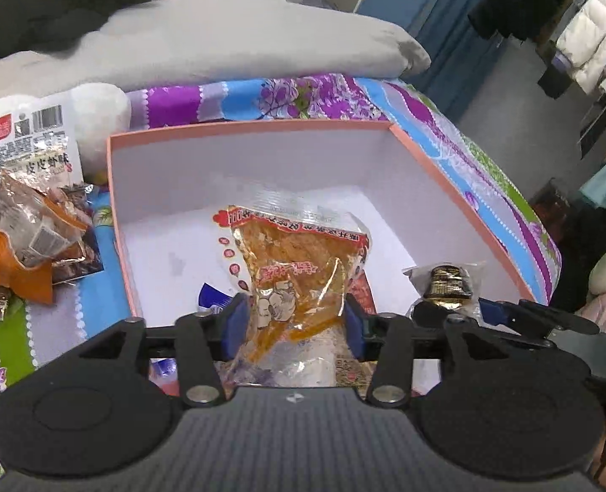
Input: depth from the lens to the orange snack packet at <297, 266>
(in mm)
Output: 160 millimetres
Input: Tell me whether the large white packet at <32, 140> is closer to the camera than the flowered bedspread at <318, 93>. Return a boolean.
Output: true
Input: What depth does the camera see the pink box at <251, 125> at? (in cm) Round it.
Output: 28 centimetres
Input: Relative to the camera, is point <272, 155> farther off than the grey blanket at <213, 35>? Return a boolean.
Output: false
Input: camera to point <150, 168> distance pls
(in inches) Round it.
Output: 10 inches
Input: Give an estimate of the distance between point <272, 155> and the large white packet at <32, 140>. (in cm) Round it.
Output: 26 centimetres
